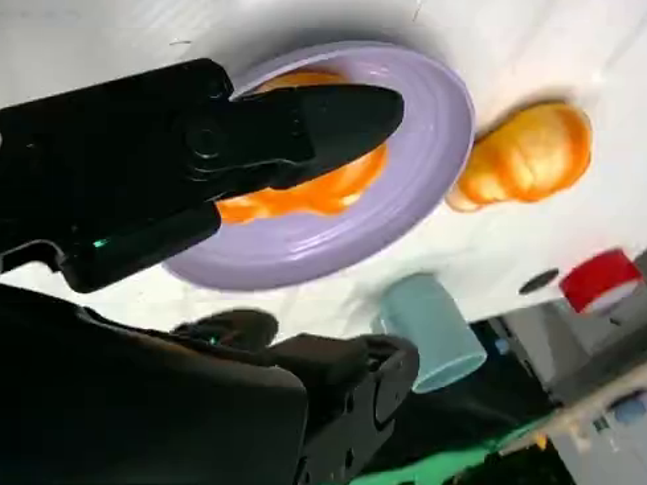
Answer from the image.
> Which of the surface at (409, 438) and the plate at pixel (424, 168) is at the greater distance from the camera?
The surface at (409, 438), it's more distant.
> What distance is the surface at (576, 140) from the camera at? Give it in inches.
Somewhere near 13.2 in.
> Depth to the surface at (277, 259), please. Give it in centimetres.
I'd say 35.9 cm.
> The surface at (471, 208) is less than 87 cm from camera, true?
yes
